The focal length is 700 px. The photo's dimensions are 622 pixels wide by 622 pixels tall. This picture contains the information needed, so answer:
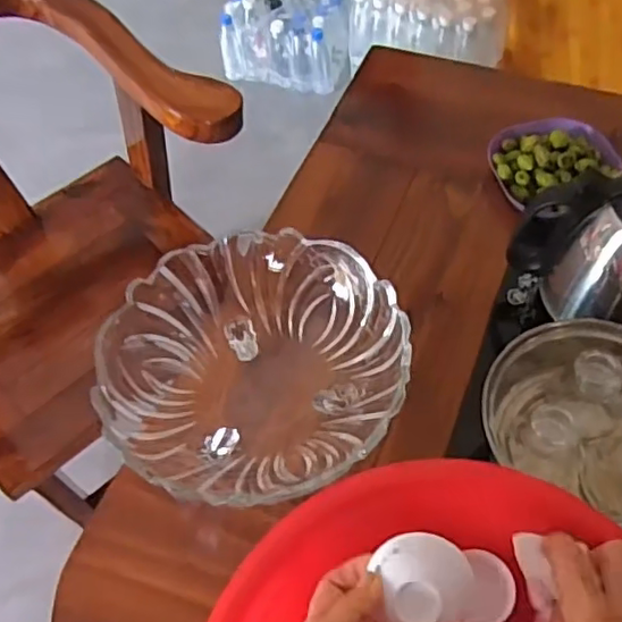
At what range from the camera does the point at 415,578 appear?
0.378 m

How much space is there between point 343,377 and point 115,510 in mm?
212

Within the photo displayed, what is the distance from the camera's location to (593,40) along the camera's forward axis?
63.84 inches

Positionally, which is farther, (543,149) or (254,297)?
(543,149)

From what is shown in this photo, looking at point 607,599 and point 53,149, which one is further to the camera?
point 53,149

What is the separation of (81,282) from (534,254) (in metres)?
0.805

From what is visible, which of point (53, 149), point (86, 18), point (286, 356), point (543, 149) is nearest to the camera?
point (286, 356)

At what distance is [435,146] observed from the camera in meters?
0.790

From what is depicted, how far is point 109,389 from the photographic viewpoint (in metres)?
0.547

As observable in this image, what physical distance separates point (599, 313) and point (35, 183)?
186.3cm

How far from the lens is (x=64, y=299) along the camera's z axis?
1165 mm

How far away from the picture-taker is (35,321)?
3.762 ft

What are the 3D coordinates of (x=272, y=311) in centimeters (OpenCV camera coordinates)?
(-3.3, 0.1, 61.8)

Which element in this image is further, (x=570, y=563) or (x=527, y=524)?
(x=527, y=524)

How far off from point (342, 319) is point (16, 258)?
814 millimetres

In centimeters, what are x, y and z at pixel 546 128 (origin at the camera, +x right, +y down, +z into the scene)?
(25.5, -19.7, 74.4)

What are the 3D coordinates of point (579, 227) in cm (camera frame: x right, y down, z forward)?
(22.1, -6.9, 56.3)

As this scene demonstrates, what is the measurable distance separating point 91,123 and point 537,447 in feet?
6.356

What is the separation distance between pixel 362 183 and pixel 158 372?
31.8cm

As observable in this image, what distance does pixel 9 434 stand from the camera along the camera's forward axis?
1.027 m

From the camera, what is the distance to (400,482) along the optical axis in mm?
479

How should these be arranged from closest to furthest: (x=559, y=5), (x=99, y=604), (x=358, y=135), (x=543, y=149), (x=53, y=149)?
(x=99, y=604), (x=543, y=149), (x=358, y=135), (x=559, y=5), (x=53, y=149)

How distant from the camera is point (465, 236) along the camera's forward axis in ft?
2.311
